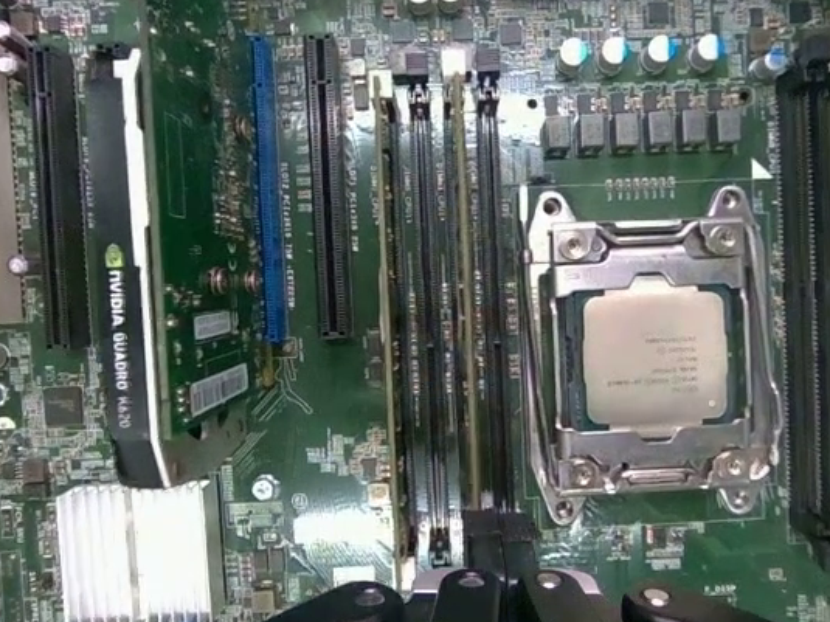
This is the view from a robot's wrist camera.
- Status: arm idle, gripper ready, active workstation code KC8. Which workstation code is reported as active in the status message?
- The code is KC8.
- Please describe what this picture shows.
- The picture shows a computer motherboard viewed from above, with a processor in a metal bracket, memory modules, expansion slots and an NVIDIA graphics card, and black gripper fingers at the bottom edge.
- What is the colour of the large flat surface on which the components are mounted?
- The surface is green.
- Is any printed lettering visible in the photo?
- Yes, lettering is visible.
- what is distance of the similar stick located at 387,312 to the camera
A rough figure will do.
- 7 in
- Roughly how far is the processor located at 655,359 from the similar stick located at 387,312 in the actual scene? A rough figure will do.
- 3 in
